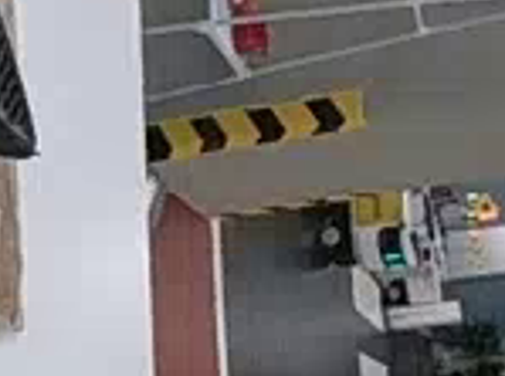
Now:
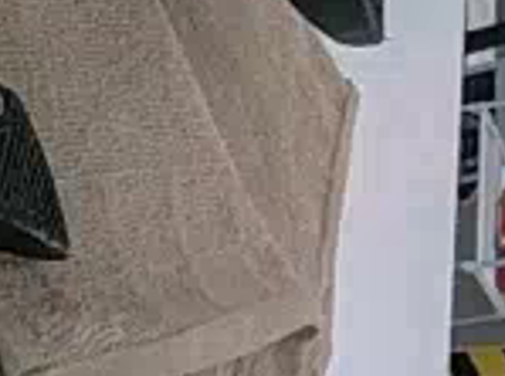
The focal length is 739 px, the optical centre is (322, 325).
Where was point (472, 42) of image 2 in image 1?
out of view
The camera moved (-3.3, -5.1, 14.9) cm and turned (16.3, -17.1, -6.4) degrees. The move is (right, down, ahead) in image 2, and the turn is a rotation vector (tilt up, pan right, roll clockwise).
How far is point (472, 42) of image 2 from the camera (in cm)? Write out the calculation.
Match in image 1: out of view, so can't triangulate
Depth by eye ≈ 210.7 cm
